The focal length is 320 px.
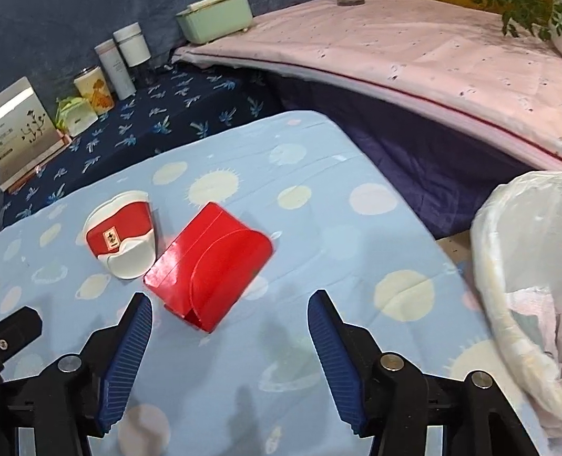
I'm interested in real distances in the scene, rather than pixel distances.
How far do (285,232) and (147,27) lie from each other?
0.872m

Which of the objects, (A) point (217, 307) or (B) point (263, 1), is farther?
(B) point (263, 1)

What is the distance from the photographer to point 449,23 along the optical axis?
0.575 m

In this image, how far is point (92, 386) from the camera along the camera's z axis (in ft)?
0.213

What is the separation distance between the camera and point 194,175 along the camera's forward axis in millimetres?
395

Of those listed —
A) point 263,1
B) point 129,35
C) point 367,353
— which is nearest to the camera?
point 367,353

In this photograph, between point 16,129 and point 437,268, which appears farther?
point 16,129

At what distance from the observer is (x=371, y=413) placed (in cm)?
6.8

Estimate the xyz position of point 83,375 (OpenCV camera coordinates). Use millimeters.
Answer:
(-48, 39, 65)

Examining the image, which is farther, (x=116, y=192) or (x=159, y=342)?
(x=116, y=192)

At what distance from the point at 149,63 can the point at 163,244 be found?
31.68 inches

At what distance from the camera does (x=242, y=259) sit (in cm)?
25.8

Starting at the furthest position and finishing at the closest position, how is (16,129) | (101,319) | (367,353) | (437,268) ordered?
(16,129) → (101,319) → (437,268) → (367,353)

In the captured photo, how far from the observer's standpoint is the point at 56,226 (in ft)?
1.279

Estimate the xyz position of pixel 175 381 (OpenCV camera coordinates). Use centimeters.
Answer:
(-7.4, 11.5, 21.4)

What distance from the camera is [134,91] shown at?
845mm

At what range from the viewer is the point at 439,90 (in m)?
0.354

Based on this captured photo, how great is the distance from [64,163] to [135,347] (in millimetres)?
706

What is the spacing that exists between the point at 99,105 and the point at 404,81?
2.570 feet

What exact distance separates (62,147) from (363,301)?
0.776 meters

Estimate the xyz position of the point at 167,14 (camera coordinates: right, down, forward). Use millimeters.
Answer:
(-320, -655, 792)

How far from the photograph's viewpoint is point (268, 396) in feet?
0.648

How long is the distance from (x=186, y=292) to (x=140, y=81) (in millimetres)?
884
